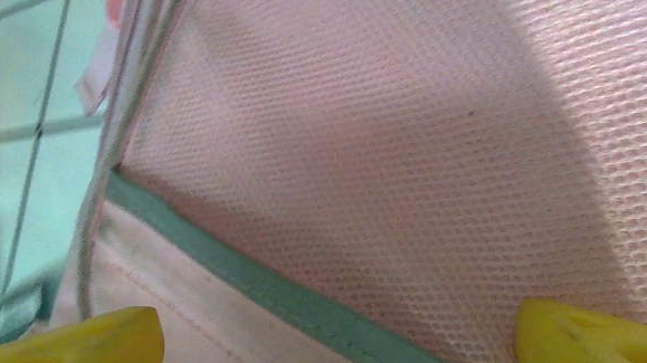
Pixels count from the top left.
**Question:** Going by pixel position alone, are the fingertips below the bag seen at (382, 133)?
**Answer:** Yes.

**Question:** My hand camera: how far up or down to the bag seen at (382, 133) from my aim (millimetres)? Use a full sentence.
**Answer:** The tool-frame vertical offset from the gripper line to the bag seen at (382, 133) comes out to 29 millimeters up.

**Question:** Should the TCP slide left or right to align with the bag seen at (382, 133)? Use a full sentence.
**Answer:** Horizontally, the bag seen at (382, 133) is offset from the gripper to the right.

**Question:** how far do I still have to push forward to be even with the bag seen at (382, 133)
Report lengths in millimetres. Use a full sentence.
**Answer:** In the gripper's forward direction, the gap from the tips to the bag seen at (382, 133) measures 37 millimeters.

